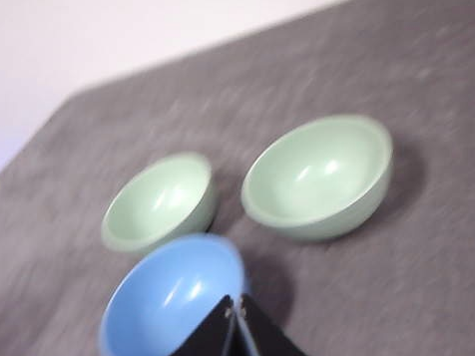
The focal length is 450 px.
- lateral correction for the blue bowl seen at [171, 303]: 6.2 cm left
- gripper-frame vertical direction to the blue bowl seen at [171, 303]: down
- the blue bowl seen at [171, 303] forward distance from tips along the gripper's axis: 25.7 cm
